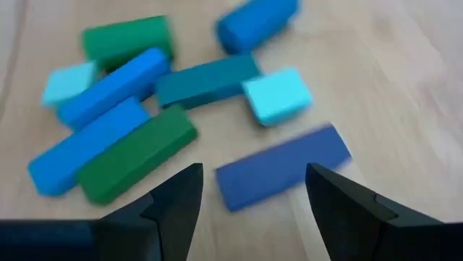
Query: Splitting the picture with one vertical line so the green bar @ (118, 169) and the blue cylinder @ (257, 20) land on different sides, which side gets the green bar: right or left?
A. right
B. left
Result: B. left
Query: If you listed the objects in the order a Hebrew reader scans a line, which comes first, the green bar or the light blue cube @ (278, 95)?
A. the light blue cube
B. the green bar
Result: A. the light blue cube
